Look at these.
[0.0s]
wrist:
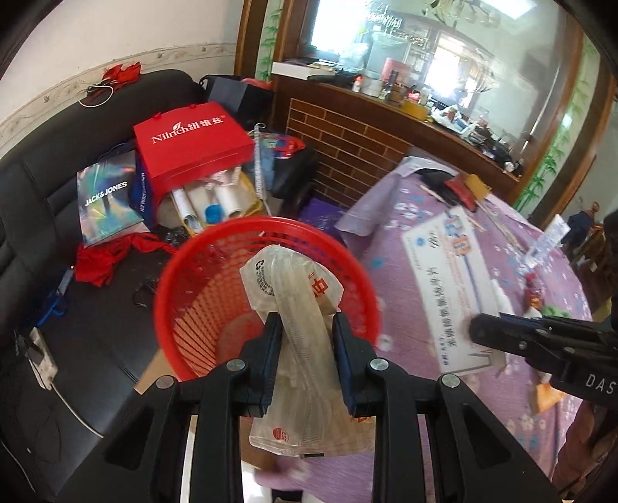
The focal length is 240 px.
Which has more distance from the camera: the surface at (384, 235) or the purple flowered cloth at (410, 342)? My answer is the surface at (384, 235).
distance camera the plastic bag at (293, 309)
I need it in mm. 108 mm or so.
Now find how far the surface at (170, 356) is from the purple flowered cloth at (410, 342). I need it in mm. They're about 236 mm apart.
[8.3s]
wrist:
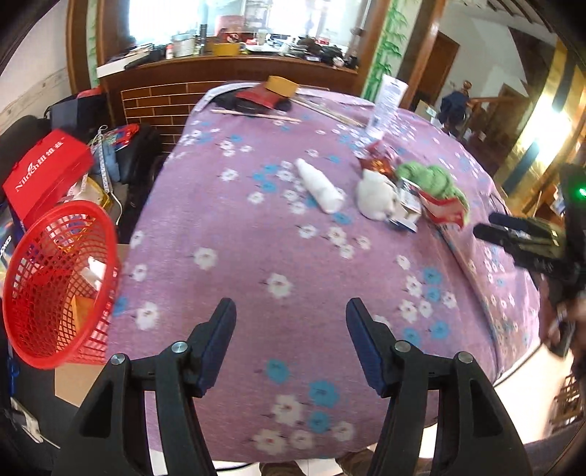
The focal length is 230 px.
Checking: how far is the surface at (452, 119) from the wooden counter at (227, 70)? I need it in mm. Looks like 2972 mm.
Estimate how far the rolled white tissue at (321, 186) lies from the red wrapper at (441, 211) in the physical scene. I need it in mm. Looks like 174 mm.
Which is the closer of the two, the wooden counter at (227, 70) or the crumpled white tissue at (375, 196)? The crumpled white tissue, it seems.
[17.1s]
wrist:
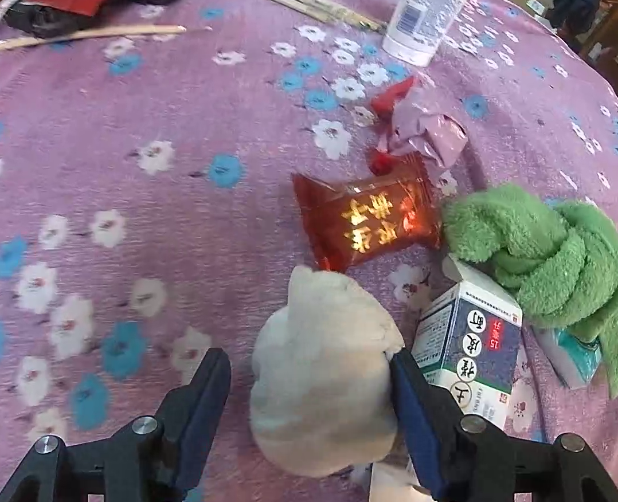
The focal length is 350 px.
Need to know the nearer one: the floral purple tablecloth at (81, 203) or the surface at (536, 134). Pretty sure it's the floral purple tablecloth at (81, 203).
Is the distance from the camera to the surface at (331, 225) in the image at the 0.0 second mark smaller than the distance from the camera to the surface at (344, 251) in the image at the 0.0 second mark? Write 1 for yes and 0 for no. 0
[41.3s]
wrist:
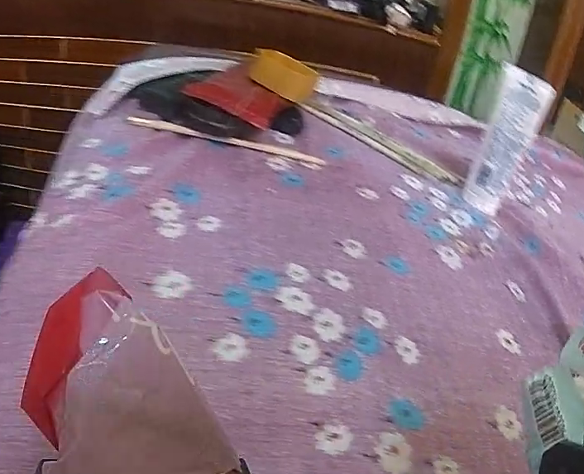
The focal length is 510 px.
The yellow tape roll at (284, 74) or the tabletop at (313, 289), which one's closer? The tabletop, by the look of it.
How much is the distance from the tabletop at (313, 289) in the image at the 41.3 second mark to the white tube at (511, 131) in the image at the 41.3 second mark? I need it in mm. ~304 mm
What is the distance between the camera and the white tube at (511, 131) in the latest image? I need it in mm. 494 mm from the camera.
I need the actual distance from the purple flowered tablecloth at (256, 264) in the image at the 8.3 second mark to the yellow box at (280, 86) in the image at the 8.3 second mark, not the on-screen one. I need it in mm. I get 423 mm.
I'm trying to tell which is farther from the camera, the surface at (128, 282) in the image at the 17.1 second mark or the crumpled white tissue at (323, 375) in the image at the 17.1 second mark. Looks like the surface at (128, 282) in the image at the 17.1 second mark.
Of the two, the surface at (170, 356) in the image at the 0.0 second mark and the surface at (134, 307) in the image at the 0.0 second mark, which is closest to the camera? That's the surface at (170, 356) in the image at the 0.0 second mark.
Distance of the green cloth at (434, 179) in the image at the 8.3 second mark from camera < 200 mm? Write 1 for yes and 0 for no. 0
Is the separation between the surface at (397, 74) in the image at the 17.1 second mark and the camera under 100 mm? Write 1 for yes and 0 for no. 0
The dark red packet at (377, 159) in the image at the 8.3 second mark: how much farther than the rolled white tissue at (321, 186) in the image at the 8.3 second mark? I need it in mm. The dark red packet at (377, 159) in the image at the 8.3 second mark sits 59 mm further back.
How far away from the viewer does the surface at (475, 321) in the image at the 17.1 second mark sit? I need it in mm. Close to 121 mm.
